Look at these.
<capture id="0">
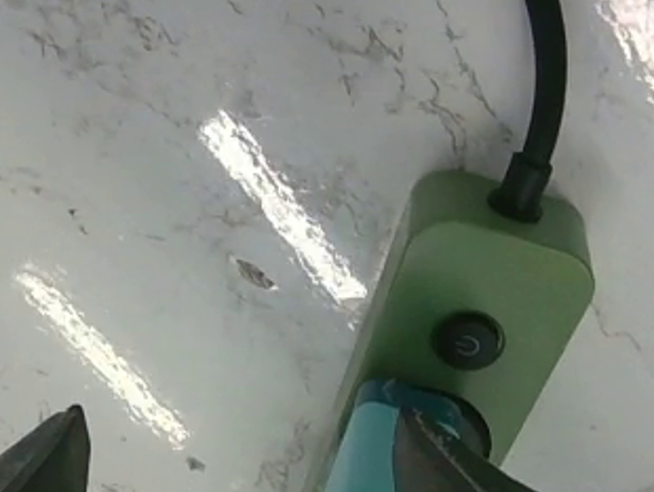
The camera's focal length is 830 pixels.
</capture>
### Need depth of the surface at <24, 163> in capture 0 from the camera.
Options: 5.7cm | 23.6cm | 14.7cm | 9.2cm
23.6cm

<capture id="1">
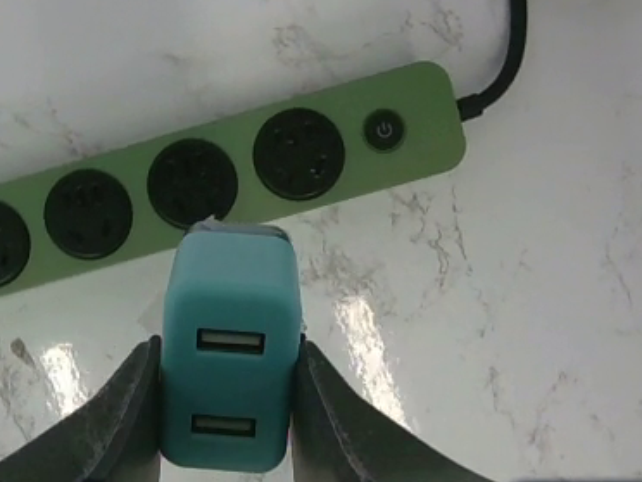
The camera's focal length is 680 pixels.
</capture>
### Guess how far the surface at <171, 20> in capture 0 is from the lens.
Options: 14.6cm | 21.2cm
21.2cm

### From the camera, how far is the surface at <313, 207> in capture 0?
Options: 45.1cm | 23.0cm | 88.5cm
23.0cm

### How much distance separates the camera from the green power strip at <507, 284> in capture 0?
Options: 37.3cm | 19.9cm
19.9cm

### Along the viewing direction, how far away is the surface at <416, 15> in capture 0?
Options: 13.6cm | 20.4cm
20.4cm

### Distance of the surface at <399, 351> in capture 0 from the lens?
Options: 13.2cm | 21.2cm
21.2cm

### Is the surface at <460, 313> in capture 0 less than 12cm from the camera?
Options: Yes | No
No

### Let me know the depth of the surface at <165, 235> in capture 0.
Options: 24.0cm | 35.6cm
24.0cm

